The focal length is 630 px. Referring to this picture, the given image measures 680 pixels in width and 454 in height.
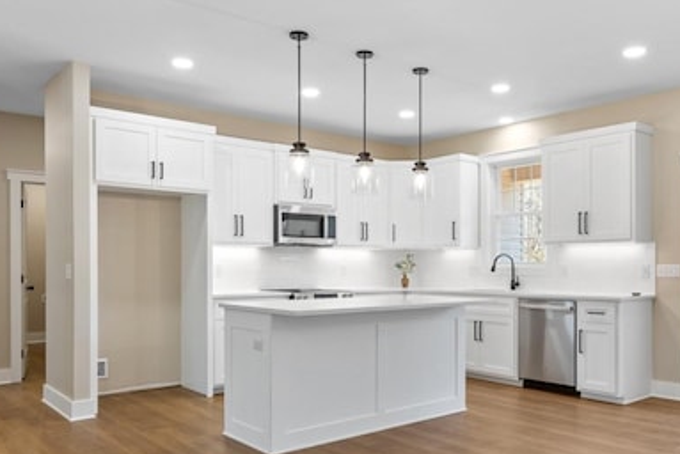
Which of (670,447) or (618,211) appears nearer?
(670,447)

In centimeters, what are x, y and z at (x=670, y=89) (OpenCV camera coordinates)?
(291, -120, 547)

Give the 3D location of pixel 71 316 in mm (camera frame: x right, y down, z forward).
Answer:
(-2078, 708, 4976)

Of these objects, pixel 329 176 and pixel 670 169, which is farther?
pixel 329 176

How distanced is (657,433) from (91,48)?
15.9ft

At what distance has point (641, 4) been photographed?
12.4 ft

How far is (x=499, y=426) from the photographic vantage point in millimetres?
4441

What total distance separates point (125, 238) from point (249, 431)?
2739mm

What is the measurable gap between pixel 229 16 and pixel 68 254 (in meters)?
2.34

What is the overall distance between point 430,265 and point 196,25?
4.43m

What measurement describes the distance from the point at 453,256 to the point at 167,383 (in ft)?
11.6

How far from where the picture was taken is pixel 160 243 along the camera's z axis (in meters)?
6.22

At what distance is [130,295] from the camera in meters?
5.99

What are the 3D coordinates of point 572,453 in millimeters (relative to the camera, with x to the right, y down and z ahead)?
(1455, 1415, 3759)

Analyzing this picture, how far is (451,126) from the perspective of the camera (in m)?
7.08

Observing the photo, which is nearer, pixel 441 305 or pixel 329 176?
pixel 441 305

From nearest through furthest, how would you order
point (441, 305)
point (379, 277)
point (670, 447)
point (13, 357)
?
1. point (670, 447)
2. point (441, 305)
3. point (13, 357)
4. point (379, 277)

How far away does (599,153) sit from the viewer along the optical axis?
567 cm

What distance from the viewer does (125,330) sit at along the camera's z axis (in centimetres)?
592

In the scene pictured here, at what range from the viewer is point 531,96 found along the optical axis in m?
5.81

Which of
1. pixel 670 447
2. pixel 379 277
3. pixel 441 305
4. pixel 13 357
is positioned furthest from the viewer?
pixel 379 277

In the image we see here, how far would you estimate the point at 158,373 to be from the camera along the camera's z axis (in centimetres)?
610

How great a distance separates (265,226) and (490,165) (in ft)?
8.80
